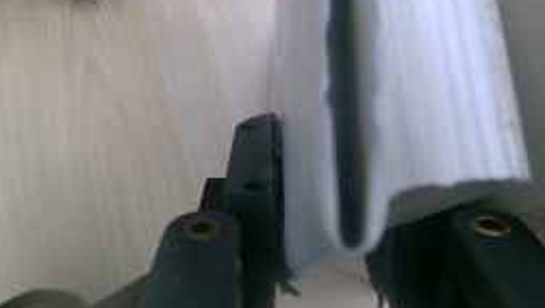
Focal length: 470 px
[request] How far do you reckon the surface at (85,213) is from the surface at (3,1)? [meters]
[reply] I'd say 0.14 m.
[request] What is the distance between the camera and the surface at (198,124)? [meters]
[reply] It's about 0.26 m away.
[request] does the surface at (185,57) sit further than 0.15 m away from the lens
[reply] Yes.
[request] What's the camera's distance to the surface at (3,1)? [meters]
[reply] Estimated at 0.28 m.
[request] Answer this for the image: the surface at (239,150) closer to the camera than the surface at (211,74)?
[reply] Yes.
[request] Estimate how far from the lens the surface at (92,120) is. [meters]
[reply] It's about 0.26 m away.
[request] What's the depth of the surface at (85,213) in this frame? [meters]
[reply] Somewhere near 0.24 m.
